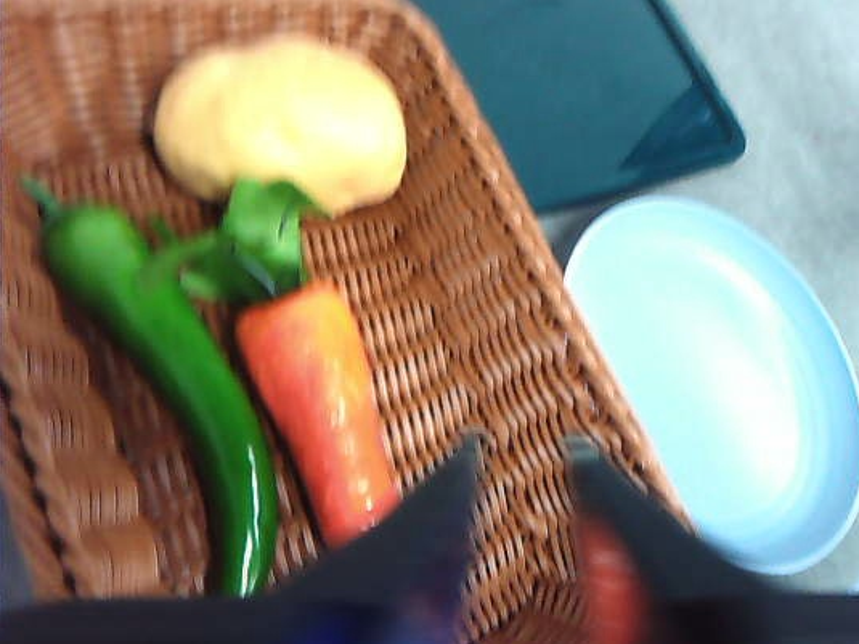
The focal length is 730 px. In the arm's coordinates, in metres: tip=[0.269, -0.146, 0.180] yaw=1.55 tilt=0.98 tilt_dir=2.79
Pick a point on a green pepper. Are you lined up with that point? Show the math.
Green pepper: at (166, 365)
Where the gripper would land if lowered straight down: (322, 601)
Error right in the image ~ -0.068 m
Error up in the image ~ 0.061 m
Image right, in the arm's axes = (cos(yaw), sin(yaw)) = (cos(1.55), sin(1.55)) = (0.021, 1.000)
Image up, in the arm's axes = (-sin(yaw), cos(yaw)) = (-1.000, 0.021)
Move = error right * image right + error up * image up = -0.068 * (0.021, 1.000) + 0.061 * (-1.000, 0.021) = (-0.062, -0.067) m
Goal = tip + move = (0.269, -0.146) + (-0.062, -0.067) = (0.207, -0.213) m
Distance to move = sqrt((-0.062)**2 + (-0.067)**2) = 0.091 m
Lined up (within 0.02 m)? 0.091 >= 0.02, so no
